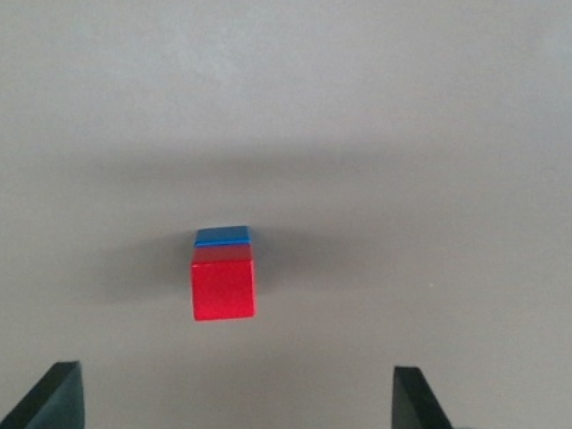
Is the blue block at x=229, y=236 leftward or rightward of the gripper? left
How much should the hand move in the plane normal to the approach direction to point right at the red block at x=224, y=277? 29 millimeters left and 42 millimeters down
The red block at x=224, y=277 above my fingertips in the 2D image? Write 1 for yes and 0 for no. 1
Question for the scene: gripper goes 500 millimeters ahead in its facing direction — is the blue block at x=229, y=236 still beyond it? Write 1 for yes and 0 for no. 0
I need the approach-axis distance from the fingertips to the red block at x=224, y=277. 248 millimeters
